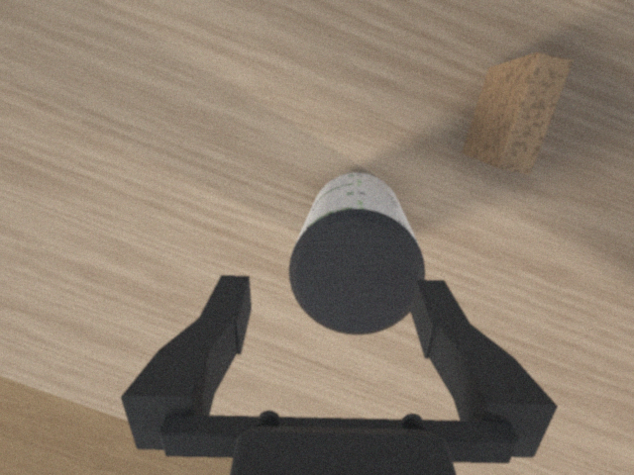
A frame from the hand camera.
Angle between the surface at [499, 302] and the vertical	90 deg
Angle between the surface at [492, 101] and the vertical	0 deg
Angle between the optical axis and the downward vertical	18 deg
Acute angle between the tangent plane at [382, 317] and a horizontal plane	0 deg
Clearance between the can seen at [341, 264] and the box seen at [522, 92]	5.4 centimetres
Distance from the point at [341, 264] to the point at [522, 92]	12.7 centimetres
